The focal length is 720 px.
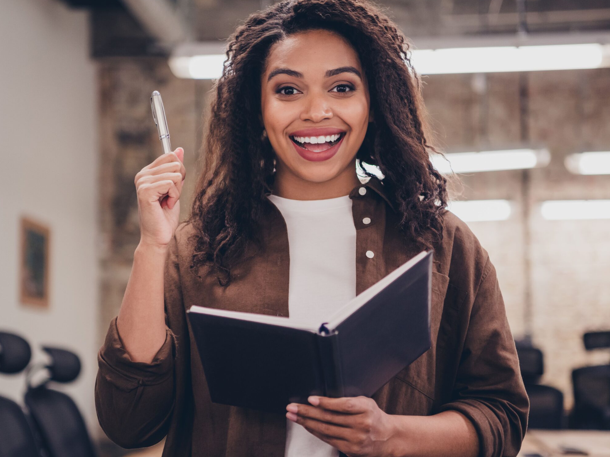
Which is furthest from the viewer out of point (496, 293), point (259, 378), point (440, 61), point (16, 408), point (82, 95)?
point (82, 95)

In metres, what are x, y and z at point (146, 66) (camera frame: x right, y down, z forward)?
(-1.64, -1.68, 7.45)

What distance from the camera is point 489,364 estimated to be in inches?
46.0

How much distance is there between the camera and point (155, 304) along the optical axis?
1.14 meters

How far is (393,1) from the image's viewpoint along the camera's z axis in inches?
294

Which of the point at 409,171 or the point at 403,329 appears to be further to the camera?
the point at 409,171

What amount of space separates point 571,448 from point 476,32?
4737 mm

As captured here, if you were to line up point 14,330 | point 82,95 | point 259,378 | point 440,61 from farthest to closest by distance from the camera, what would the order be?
point 82,95, point 14,330, point 440,61, point 259,378

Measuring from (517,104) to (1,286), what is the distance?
5249 millimetres

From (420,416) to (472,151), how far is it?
177 inches

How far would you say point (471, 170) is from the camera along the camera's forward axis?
5.88 metres

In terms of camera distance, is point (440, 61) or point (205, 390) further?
point (440, 61)

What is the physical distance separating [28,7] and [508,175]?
188 inches

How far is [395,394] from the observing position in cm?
115

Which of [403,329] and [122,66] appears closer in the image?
[403,329]

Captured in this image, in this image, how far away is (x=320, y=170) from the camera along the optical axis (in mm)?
1226

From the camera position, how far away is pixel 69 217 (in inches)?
257

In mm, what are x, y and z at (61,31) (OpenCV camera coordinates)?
(-2192, -1774, 6462)

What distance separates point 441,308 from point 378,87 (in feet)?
1.32

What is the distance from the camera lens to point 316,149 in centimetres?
123

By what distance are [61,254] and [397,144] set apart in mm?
5529

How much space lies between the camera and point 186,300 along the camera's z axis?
1.21 meters

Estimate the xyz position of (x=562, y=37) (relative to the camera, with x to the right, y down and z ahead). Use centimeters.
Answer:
(145, -107, 414)
